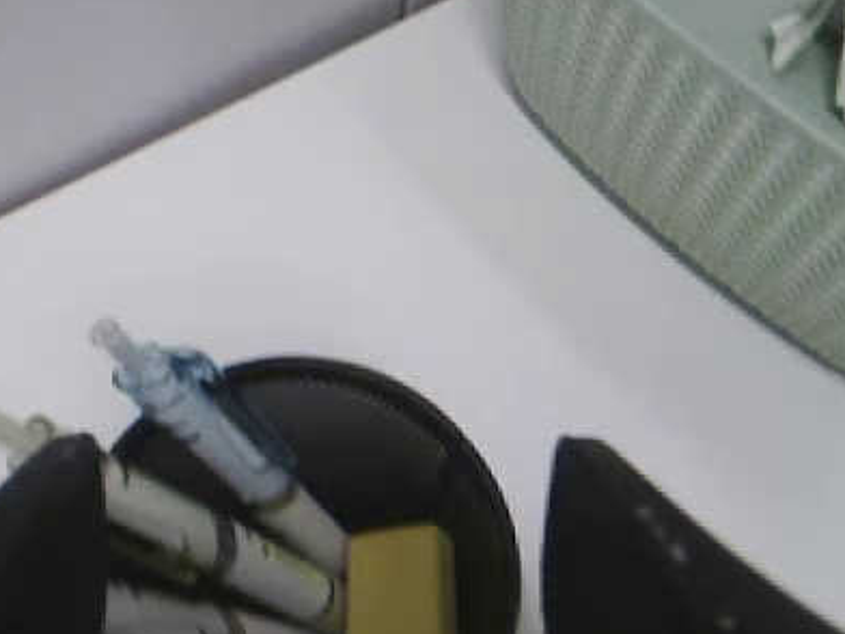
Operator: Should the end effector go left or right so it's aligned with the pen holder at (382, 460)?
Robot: Right
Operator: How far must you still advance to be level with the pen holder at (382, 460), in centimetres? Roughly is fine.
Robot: ~10 centimetres
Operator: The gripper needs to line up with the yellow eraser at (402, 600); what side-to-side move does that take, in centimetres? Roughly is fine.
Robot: Right 2 centimetres
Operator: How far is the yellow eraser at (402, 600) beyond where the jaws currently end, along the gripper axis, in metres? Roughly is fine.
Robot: ~0.08 metres
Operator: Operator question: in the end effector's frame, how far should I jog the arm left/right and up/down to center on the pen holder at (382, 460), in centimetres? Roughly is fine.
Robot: Right 1 centimetre, down 6 centimetres
